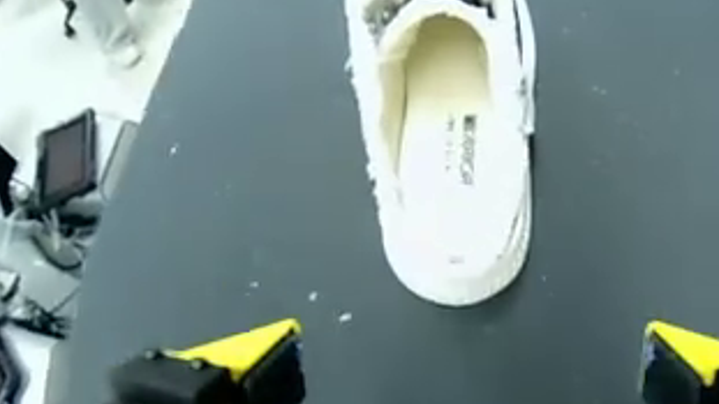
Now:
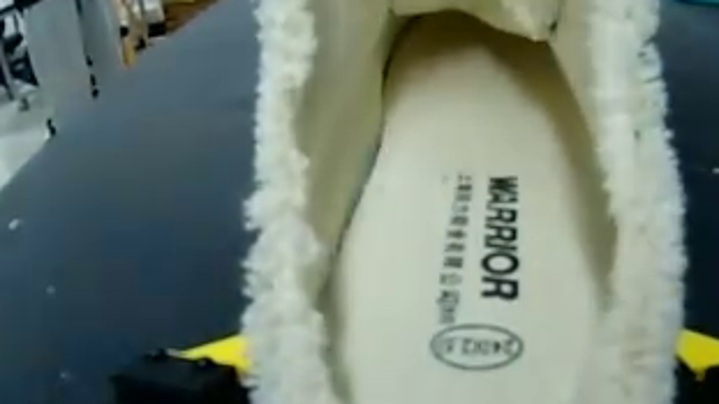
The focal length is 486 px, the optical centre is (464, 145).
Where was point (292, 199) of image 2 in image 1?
[378, 150]
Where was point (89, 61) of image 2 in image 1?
out of view
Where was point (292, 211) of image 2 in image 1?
[378, 154]
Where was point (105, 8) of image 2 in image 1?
out of view
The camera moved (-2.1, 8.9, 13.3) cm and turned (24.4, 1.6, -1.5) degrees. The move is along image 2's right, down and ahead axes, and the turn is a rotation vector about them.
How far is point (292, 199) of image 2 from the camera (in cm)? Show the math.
In image 1: (378, 150)
Lens distortion: too large to triangulate
Depth by eye ~ 7.9 cm
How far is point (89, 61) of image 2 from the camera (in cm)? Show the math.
In image 1: out of view, so can't triangulate
Depth by eye ~ 143.0 cm
